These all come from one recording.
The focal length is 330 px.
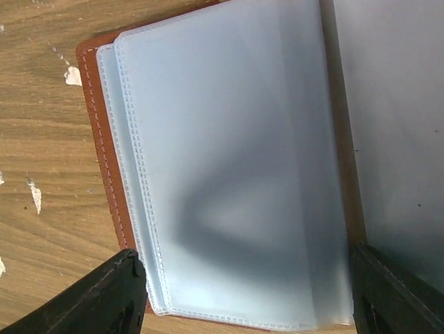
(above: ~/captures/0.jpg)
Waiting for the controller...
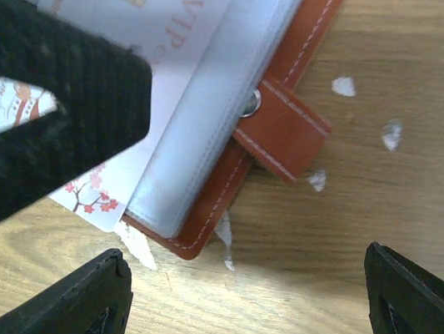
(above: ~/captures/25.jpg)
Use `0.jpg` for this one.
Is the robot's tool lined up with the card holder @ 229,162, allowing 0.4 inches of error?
no
